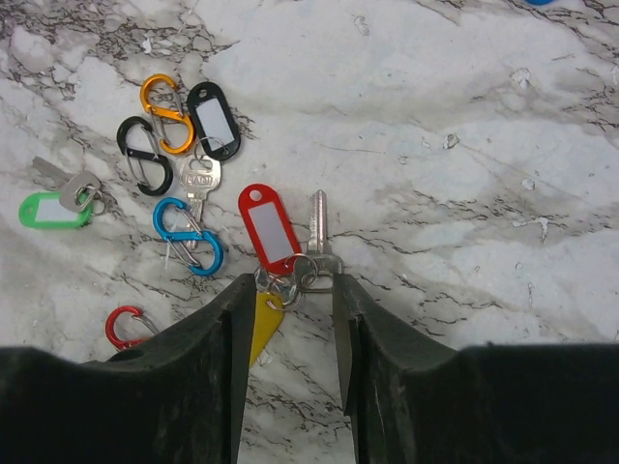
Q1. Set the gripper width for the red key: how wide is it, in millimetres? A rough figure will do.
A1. 22 millimeters

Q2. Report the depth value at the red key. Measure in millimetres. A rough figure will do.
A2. 197 millimeters

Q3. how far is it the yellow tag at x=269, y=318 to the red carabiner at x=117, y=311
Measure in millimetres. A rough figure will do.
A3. 86 millimeters

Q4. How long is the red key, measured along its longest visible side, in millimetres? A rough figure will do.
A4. 49 millimeters

